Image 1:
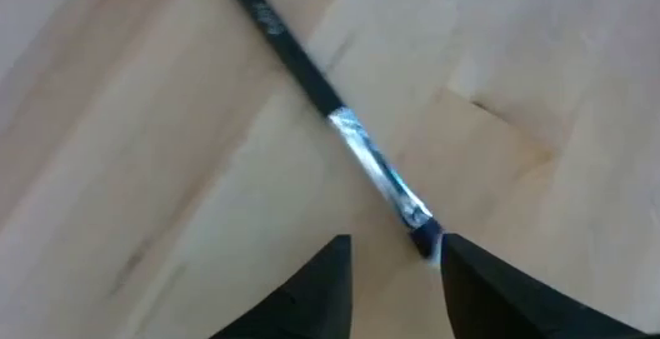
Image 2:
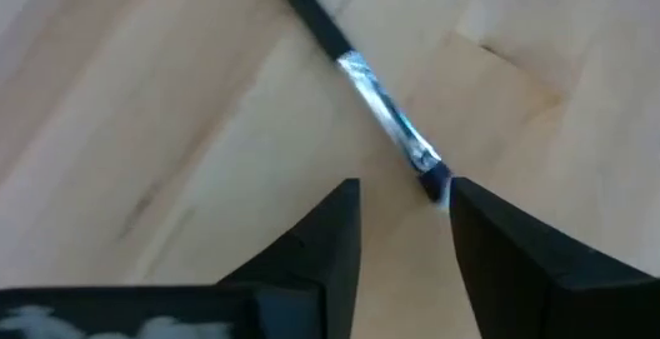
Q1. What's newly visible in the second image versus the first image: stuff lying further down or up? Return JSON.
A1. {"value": "down"}

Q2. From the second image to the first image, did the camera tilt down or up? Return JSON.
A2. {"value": "up"}

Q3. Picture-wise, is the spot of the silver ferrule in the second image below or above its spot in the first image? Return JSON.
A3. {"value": "above"}

